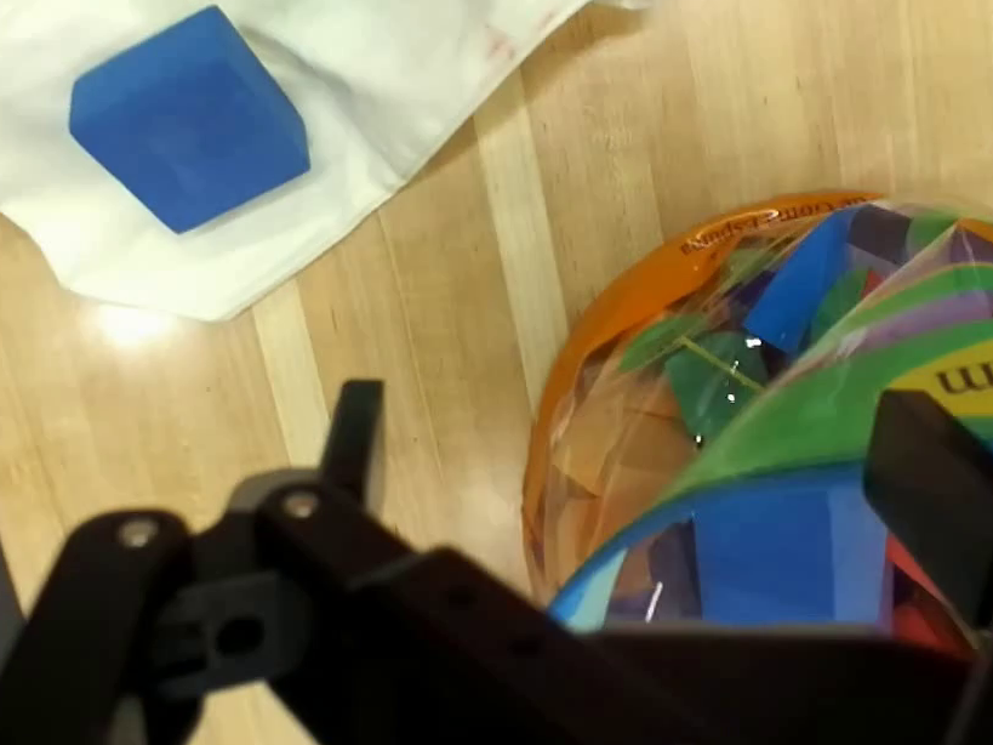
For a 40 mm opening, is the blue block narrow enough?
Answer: Nope.
